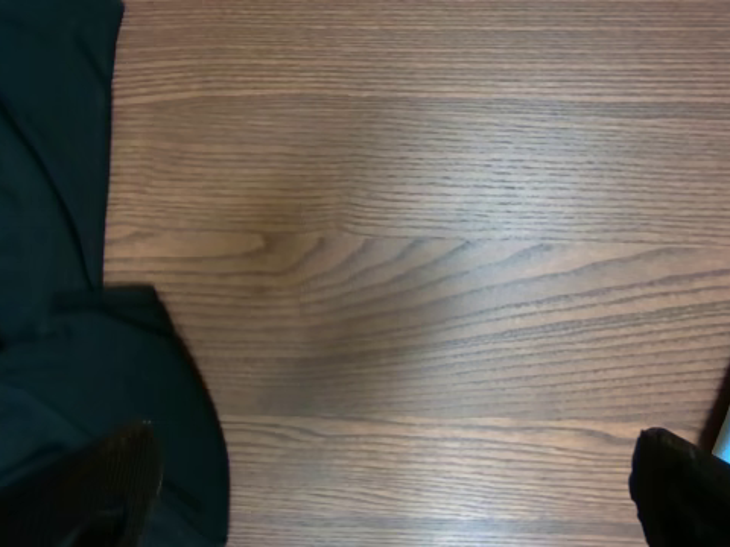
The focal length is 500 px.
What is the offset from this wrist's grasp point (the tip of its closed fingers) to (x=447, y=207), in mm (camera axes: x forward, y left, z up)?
(222, -48, 77)

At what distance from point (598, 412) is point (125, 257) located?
332 millimetres

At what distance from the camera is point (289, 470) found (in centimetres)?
34.2

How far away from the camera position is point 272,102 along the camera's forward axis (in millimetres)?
319

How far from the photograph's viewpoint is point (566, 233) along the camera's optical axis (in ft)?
1.02

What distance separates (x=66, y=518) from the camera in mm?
72

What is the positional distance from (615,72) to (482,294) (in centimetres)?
16.4

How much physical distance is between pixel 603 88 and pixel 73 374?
0.39 metres

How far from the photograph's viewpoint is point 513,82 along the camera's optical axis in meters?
0.31

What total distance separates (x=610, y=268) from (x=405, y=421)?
6.70 inches

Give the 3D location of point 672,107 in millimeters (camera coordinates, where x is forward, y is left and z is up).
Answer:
(300, -196, 106)

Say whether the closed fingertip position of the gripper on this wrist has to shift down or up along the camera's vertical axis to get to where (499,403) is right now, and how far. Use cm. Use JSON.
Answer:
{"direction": "down", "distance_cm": 5.4}

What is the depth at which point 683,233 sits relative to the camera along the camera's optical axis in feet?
1.01

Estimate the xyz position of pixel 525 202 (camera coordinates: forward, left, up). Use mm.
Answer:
(313, -104, 46)

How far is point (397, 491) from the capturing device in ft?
1.11

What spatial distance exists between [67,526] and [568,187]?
0.31 m

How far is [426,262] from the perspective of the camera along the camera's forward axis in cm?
32.1

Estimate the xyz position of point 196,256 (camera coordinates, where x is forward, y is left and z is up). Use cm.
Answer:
(33.2, 10.9, 1.1)

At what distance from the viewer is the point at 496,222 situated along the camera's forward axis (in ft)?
1.03

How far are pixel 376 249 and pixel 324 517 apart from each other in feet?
0.62

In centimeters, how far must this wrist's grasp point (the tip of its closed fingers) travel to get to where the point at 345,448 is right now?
25.8

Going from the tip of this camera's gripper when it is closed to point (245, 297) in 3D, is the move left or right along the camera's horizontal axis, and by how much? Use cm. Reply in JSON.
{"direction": "left", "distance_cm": 8.4}
